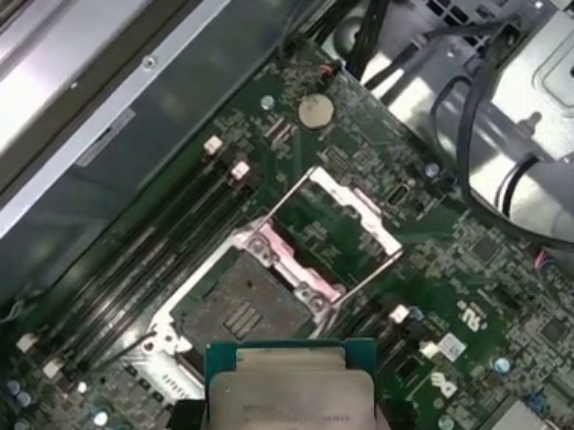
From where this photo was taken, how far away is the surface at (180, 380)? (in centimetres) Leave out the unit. 33.4
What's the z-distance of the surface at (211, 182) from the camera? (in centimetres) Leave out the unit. 33.7
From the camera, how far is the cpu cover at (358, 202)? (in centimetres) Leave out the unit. 34.2
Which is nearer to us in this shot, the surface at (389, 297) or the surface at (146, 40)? surface at (146, 40)
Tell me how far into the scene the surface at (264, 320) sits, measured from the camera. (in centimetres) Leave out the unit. 33.5
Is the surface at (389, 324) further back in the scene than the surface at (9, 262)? yep
